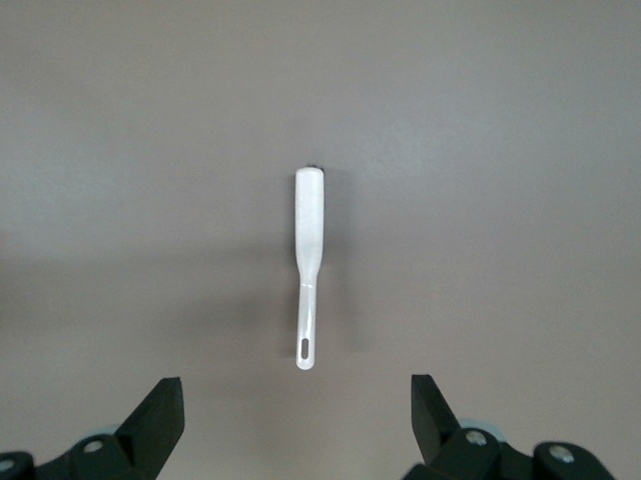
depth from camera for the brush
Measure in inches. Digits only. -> 21.2
